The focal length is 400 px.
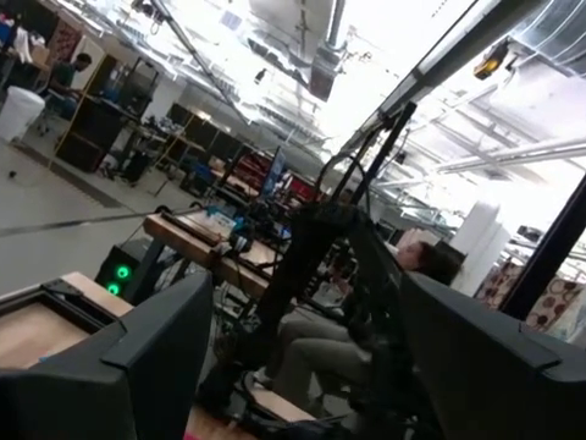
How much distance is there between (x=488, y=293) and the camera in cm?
384.2

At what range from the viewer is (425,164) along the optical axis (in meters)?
5.039

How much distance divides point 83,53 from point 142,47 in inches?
28.99

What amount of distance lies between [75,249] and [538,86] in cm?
400.2

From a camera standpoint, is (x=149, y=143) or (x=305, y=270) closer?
(x=305, y=270)

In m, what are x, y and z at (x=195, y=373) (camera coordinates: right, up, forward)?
(-0.022, -0.035, 0.089)

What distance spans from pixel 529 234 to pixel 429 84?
2.767 m

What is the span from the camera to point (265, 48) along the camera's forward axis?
503.6 centimetres

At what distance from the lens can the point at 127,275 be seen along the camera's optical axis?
2085 mm

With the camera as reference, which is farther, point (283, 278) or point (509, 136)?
point (509, 136)

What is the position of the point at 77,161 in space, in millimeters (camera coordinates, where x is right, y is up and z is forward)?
(-2785, 750, 4968)

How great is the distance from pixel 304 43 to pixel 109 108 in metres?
2.608

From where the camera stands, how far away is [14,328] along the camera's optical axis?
0.599 meters

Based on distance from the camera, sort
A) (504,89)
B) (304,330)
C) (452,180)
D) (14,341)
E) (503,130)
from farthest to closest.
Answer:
1. (452,180)
2. (503,130)
3. (504,89)
4. (304,330)
5. (14,341)

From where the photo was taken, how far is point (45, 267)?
255.2 cm

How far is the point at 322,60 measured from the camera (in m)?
4.459

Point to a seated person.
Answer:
(308,348)

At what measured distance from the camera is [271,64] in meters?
5.079
